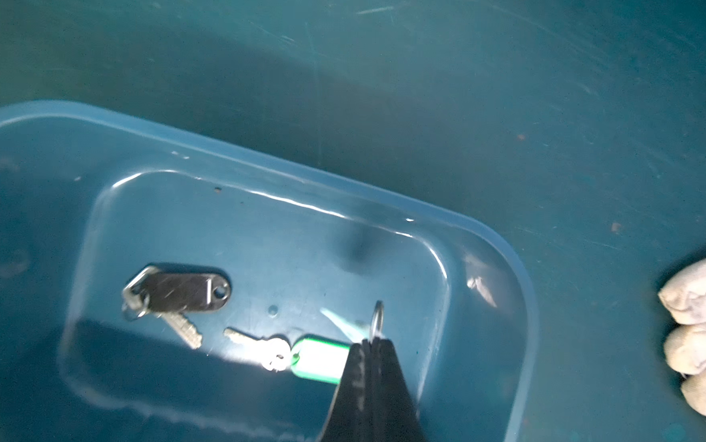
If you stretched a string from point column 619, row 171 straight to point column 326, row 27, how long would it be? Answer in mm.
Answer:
236 millimetres
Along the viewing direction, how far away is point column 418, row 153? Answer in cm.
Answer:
18.1 centimetres
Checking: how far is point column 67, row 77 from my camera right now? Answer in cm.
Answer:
15.7 centimetres
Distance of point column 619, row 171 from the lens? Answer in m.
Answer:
0.198 metres
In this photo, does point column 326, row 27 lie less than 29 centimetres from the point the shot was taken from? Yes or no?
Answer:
yes
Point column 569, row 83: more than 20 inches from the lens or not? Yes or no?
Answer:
no
